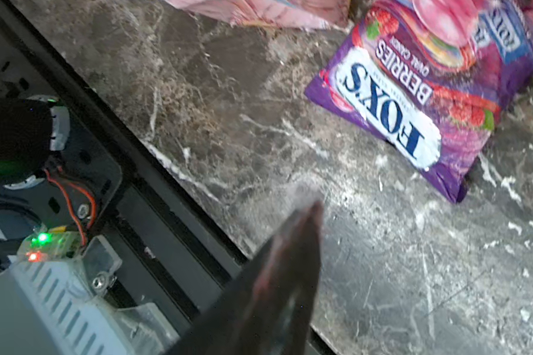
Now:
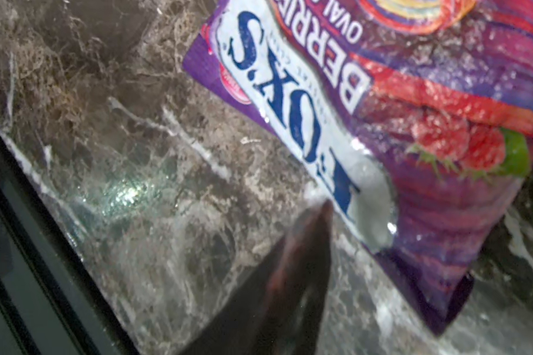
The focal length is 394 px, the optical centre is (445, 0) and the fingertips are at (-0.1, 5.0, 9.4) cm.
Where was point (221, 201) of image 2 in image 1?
[322, 170]
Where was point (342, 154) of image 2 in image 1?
[417, 123]
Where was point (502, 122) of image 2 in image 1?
[484, 106]
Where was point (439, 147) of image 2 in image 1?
[459, 116]
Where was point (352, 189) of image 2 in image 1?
[420, 138]
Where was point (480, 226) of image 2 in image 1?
[474, 149]
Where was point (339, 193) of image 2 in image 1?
[410, 143]
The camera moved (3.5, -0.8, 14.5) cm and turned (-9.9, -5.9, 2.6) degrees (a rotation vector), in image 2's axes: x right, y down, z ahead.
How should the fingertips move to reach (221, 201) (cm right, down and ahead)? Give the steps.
Match in image 1: (322, 170)
Lens distortion: small
With the camera's turn undone = (322, 170) rotated by (9.9, 5.9, -2.6) degrees = (377, 95)
Parallax in x = 377 - 221 = 156 px
Pixels from centre = 377 - 445 = -68 px
Depth = (focal length * move right - pixels from centre * move ahead) / parallax = (394 * 3.5 - (-68) * 14.5) / 156 = (1379 - (-986)) / 156 = 2365 / 156 = 15.2 cm
Right of the camera: about -8.7 cm
Down from the camera: about 7.3 cm
Offset = (right, down, depth) - fingertips = (-8.7, 7.3, 15.2) - (-0.1, 5.0, 9.4) = (-8.6, 2.3, 5.8) cm
Between the fingers? no
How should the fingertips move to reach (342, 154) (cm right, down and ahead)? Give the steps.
Match in image 1: (417, 123)
Lens distortion: small
With the camera's turn undone = (417, 123) rotated by (9.9, 5.9, -2.6) degrees = (462, 51)
Parallax in x = 462 - 342 = 120 px
Pixels from centre = 462 - 445 = 17 px
Depth = (focal length * move right - pixels from centre * move ahead) / parallax = (394 * 3.5 - 17 * 14.5) / 120 = (1379 - 246.5) / 120 = 1132.5 / 120 = 9.4 cm
Right of the camera: about -2.5 cm
Down from the camera: about 3.5 cm
Offset = (right, down, depth) - fingertips = (-2.5, 3.5, 9.4) - (-0.1, 5.0, 9.4) = (-2.4, -1.5, 0.0) cm
Between the fingers? maybe
